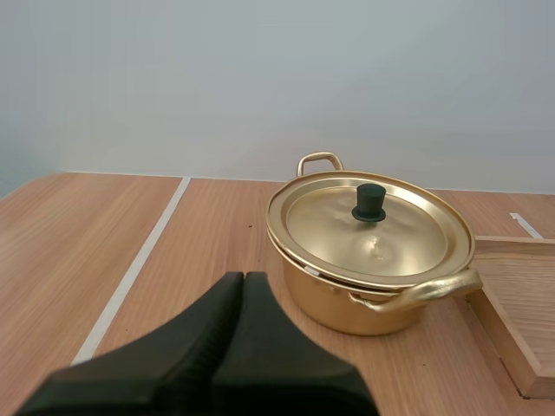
Is the black knob at <369, 201> nearer than 10cm to the camera or not? True or false?
=> false
How far is the surface at <277, 26> from me, looking through this camera?
=> 39.3cm
Which of the two, the surface at <68, 86> or the surface at <93, 306>, is further from the camera?
=> the surface at <68, 86>
i need the depth for the surface at <132, 103>
=> 44.8cm
Which one is closer up, the surface at <455, 85> or the surface at <63, 315>?
=> the surface at <63, 315>
